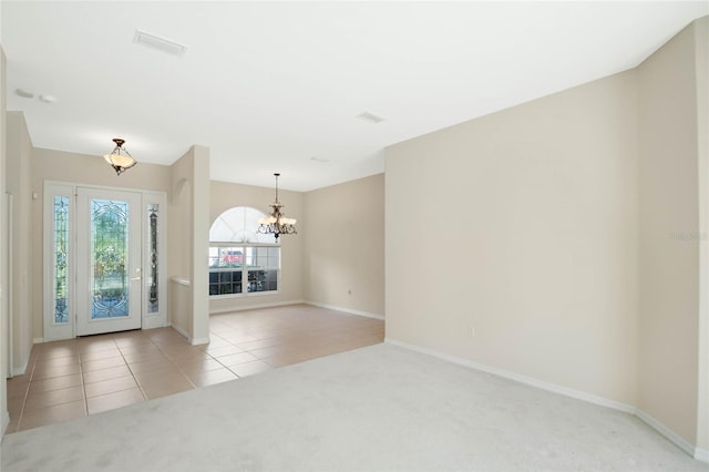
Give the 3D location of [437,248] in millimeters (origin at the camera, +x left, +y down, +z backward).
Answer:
(-1066, 165, -4566)

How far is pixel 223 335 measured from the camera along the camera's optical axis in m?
5.80

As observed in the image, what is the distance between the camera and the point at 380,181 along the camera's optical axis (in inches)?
289

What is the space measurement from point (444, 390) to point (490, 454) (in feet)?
3.49

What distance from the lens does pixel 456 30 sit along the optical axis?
2.51 m

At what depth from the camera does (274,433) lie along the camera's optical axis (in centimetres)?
270

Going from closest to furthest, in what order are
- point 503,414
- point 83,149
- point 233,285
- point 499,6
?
point 499,6 → point 503,414 → point 83,149 → point 233,285

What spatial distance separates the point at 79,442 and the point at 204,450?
96 centimetres

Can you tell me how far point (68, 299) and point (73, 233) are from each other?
105cm

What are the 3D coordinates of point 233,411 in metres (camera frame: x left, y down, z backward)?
(1.05, 1.52, -3.07)

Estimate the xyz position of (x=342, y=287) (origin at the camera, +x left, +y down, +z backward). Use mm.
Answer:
(268, 1189, -8156)

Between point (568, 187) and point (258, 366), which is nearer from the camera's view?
point (568, 187)

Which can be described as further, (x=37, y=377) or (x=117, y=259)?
(x=117, y=259)

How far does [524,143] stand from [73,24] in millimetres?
3972

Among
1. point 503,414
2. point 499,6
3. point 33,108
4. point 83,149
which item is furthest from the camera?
point 83,149

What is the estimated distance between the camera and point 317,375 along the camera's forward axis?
3.94 m

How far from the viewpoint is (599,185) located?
3203mm

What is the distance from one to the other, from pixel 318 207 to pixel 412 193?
4.40m

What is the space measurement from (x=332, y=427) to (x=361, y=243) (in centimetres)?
512

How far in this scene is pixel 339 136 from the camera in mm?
4855

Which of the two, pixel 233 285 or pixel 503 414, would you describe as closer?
pixel 503 414

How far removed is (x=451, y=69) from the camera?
3.05m

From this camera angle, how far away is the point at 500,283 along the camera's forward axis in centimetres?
389
